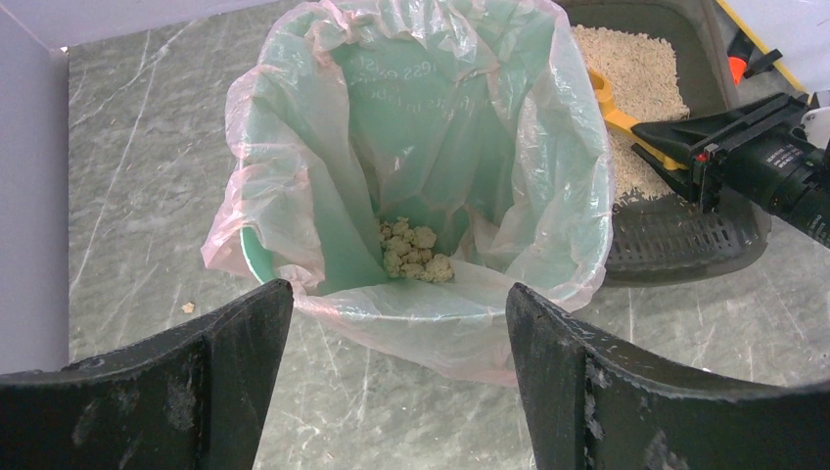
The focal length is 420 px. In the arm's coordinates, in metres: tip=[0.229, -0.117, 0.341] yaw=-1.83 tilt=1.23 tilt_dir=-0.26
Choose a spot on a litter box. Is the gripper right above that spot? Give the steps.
Litter box: at (678, 245)
Spot straight below the gripper: (400, 318)
Error right in the picture ~ 0.276 m
Error up in the picture ~ 0.105 m
Picture right, in the arm's axes = (cos(yaw), sin(yaw)) = (cos(-1.83), sin(-1.83)) = (-0.256, -0.967)
Picture up, in the arm's axes = (-sin(yaw), cos(yaw)) = (0.967, -0.256)
Move = error right * picture right + error up * picture up = 0.276 * (-0.256, -0.967) + 0.105 * (0.967, -0.256) = (0.031, -0.294) m
New position = tip + move = (0.229, -0.117) + (0.031, -0.294) = (0.260, -0.411) m
Distance to move = sqrt(0.031**2 + (-0.294)**2) = 0.296 m
Lined up (within 0.02 m)? 0.296 >= 0.02, so no
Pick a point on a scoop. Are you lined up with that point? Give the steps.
Scoop: at (621, 121)
Spot straight below the gripper: (400, 318)
Error right in the picture ~ 0.228 m
Error up in the picture ~ 0.239 m
Picture right, in the arm's axes = (cos(yaw), sin(yaw)) = (cos(-1.83), sin(-1.83)) = (-0.256, -0.967)
Picture up, in the arm's axes = (-sin(yaw), cos(yaw)) = (0.967, -0.256)
Move = error right * picture right + error up * picture up = 0.228 * (-0.256, -0.967) + 0.239 * (0.967, -0.256) = (0.173, -0.282) m
New position = tip + move = (0.229, -0.117) + (0.173, -0.282) = (0.402, -0.399) m
Distance to move = sqrt(0.173**2 + (-0.282)**2) = 0.331 m
Lined up (within 0.02 m)? 0.331 >= 0.02, so no
